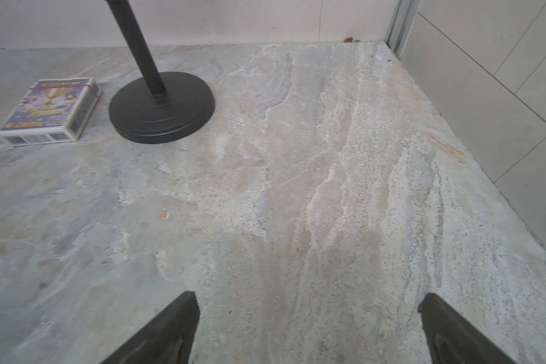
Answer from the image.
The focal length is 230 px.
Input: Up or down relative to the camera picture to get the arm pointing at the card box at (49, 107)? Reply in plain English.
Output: Up, in its own frame.
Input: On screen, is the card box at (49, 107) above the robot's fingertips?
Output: Yes.
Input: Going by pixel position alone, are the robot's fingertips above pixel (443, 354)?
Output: Yes.
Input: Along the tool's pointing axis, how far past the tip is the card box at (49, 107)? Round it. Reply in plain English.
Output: 19 cm more.
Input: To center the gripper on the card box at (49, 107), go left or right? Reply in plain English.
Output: That's left.
